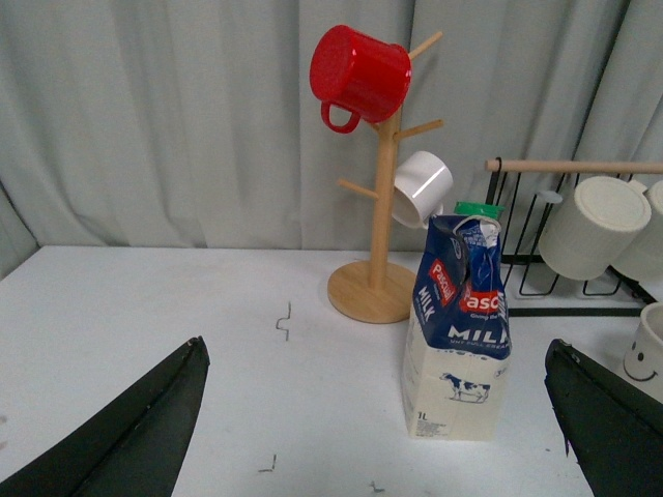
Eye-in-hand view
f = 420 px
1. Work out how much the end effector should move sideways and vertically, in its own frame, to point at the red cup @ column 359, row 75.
16 millimeters to the right and 27 millimeters up
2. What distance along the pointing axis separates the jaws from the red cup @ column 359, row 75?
301 millimeters
